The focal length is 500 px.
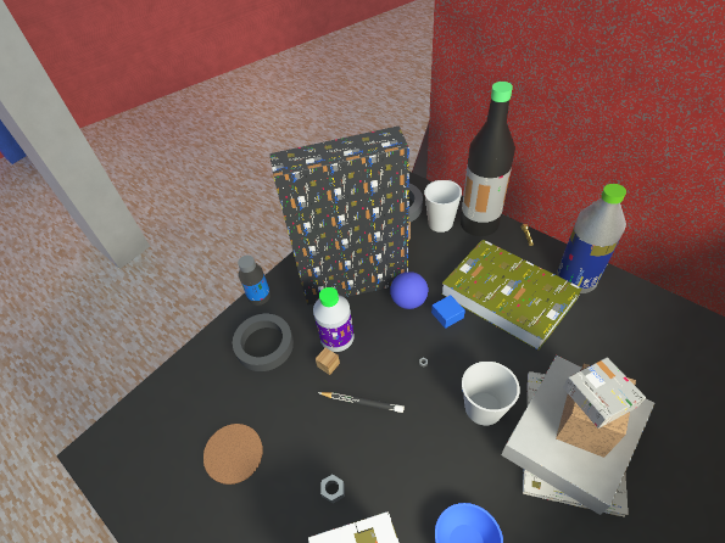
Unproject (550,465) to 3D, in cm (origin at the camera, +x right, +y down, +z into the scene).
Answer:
(24.9, 26.0, 68.8)

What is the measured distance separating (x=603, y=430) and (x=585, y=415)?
2.7 centimetres

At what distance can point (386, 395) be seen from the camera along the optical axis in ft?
2.710

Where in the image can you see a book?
(511, 294)

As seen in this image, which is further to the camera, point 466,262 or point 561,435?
point 466,262

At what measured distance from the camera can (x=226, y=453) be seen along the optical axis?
0.773m

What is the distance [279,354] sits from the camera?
85.8 cm

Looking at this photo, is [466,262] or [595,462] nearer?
[595,462]

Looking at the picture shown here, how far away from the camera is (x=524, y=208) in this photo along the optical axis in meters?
1.227

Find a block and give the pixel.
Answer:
[447,311]

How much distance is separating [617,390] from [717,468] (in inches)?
9.64

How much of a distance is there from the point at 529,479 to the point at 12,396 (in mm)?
2024

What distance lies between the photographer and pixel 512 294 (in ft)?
2.935

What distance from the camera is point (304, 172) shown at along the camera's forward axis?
711 millimetres

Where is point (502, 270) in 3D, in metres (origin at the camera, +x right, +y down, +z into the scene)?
(0.248, 0.000, 0.927)

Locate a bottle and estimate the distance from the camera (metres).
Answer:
(254, 280), 0.901 metres

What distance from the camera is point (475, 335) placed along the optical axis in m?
0.887

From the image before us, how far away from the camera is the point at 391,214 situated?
2.674 feet

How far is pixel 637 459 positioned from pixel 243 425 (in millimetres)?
587
